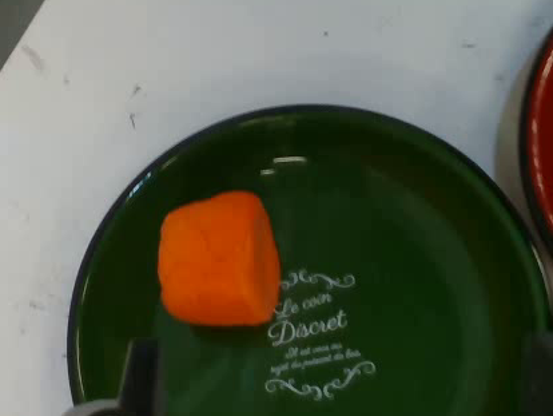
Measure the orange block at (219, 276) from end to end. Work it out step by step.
Real size ≈ 6.3 cm
Opposite edges: (219, 194), (219, 325)
Apparent size = 325 − 194 = 131 px
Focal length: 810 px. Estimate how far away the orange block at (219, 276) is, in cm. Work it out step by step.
Distance = focal length × real size ÷ apparent size = 810 × 6.3 ÷ 131 = 39.0 cm
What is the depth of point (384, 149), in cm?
40.8
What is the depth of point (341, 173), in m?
0.421
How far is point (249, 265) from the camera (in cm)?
36.5
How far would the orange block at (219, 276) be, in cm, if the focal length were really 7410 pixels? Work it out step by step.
Distance = focal length × real size ÷ apparent size = 7410 × 6.3 ÷ 131 = 356.4 cm
